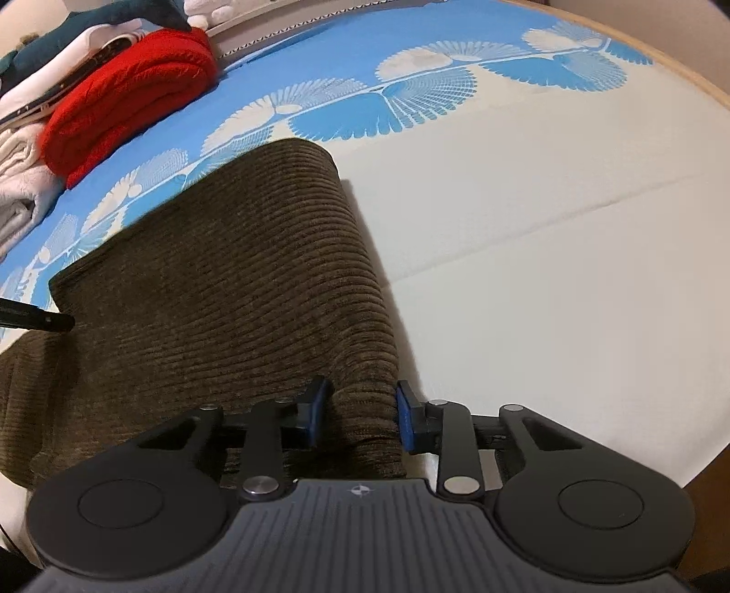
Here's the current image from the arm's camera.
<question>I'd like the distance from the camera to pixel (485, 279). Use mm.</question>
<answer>209</answer>
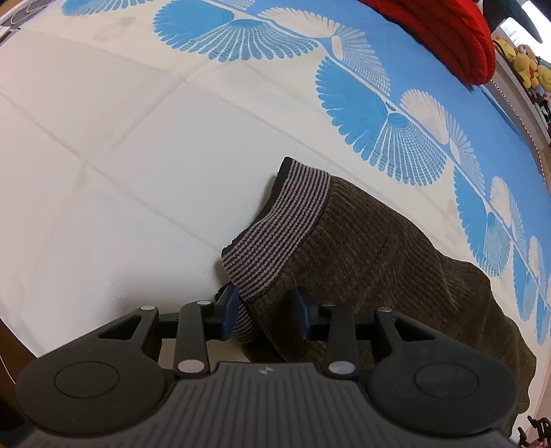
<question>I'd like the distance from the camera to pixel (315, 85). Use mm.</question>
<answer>320</answer>
